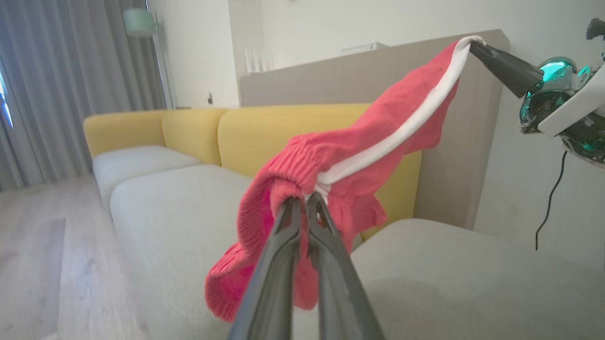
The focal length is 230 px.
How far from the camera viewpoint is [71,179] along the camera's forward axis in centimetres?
243.4

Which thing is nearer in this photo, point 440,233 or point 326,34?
point 440,233

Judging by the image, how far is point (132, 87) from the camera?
9.156 ft

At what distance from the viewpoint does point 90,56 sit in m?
2.45

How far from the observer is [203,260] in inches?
20.98

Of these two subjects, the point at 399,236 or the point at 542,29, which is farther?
the point at 542,29

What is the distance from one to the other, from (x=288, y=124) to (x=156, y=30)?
2569 millimetres

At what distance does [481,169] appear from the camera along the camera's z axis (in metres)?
0.83

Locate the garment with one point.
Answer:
(359, 142)

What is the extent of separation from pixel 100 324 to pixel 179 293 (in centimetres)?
61.6

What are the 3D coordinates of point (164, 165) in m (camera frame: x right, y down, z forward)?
(-0.842, -0.092, 1.396)

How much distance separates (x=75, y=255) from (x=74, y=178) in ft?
6.39

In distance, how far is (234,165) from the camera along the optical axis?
1.37 metres

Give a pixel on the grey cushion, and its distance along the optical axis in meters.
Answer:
[449, 276], 0.427 meters

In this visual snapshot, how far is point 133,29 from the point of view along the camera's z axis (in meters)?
2.31

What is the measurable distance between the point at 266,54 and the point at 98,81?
2.22 meters

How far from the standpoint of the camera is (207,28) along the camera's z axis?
1.83m

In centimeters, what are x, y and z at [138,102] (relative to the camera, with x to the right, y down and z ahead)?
(-208.6, -99.6, 286.6)
